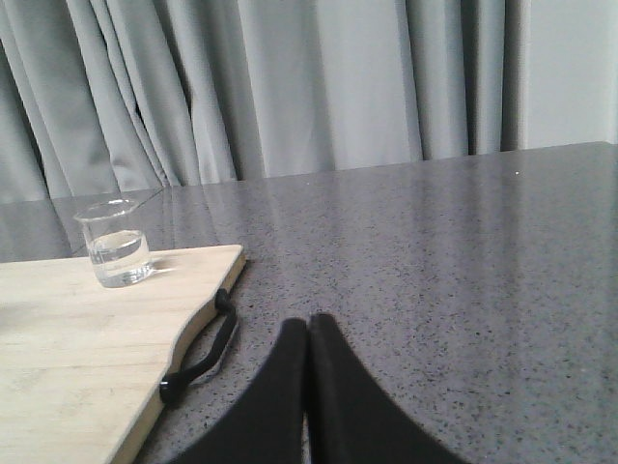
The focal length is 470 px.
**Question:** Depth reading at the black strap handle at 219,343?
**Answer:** ~11.4 in.

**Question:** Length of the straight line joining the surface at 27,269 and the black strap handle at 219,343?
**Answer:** ~10.3 in.

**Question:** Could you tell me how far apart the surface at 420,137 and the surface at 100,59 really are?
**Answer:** ~19.2 in.

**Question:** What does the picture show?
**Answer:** A pale wooden board or tray with a black handle and a clear glass on it sits on a dark speckled surface, with a grey curtain behind and dark gripper fingers at the bottom edge.

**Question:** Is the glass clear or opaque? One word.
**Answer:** Clear

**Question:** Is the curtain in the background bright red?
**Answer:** No, it's grey.

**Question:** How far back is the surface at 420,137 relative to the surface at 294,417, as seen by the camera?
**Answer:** ~25.5 in.

